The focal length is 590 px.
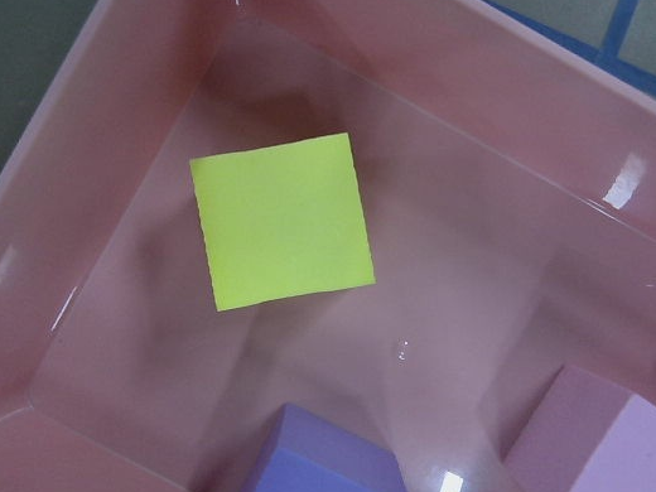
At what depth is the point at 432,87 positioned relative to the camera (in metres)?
0.268

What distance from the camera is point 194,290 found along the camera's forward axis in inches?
11.37

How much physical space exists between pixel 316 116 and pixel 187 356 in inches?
5.29

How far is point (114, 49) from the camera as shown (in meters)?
0.207

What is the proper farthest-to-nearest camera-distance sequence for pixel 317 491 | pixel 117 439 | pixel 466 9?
1. pixel 117 439
2. pixel 317 491
3. pixel 466 9

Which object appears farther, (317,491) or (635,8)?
(635,8)

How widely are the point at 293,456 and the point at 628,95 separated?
17.9cm

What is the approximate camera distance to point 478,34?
0.206 metres

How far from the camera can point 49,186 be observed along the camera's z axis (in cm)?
21.4

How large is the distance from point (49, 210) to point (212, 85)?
4.17 inches

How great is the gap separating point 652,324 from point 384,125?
170 millimetres

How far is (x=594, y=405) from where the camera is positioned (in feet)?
0.825

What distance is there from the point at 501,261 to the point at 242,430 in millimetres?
154

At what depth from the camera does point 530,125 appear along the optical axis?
253 millimetres

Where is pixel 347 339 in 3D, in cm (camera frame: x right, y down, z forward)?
(1.0, 4.7, 29.1)

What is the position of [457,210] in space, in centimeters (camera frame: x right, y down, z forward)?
(6.5, -1.8, 29.3)

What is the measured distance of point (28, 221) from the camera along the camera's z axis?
0.698 ft

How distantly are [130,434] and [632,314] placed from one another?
25.8 centimetres

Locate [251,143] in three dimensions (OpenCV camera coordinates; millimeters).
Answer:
(-38, -51, 291)

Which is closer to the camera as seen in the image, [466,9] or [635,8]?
[466,9]

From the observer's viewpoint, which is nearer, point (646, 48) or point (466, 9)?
point (466, 9)

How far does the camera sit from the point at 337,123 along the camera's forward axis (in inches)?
11.48

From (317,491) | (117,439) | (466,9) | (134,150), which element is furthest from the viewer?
(117,439)
